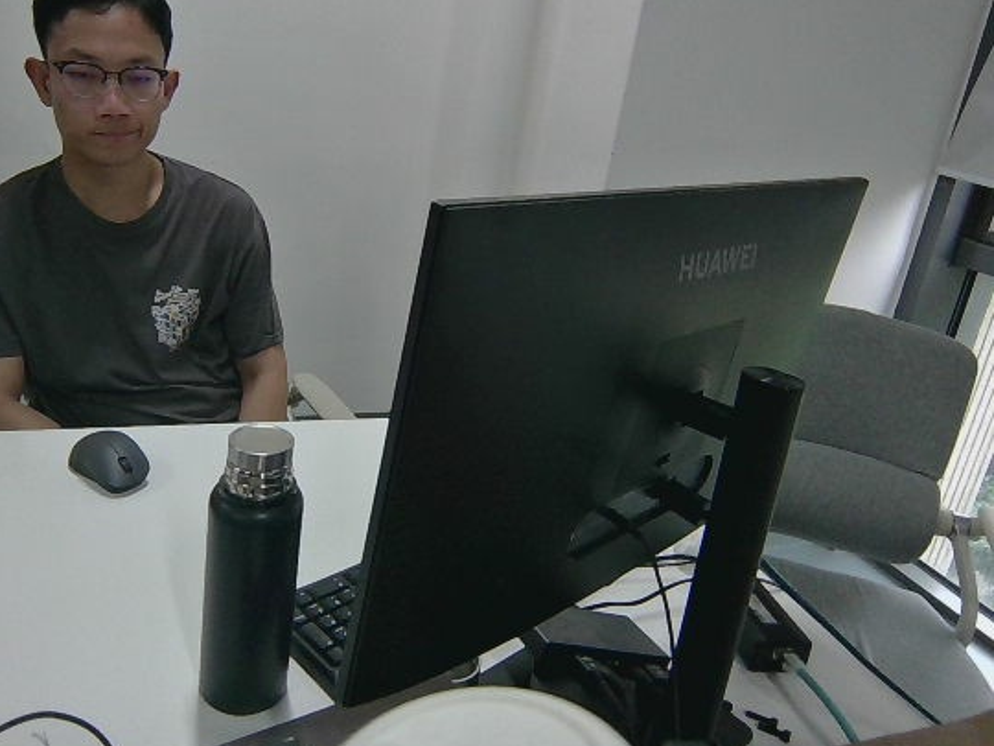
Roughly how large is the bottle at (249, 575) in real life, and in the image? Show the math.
Actual size ≈ 23.2 cm
Edges: (239, 714), (261, 426)
Size in the image = √((261 − 239)² + (714 − 426)²) = 289 px
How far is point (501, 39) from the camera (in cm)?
200.4
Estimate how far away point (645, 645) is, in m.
0.748
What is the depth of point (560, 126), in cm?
196.0
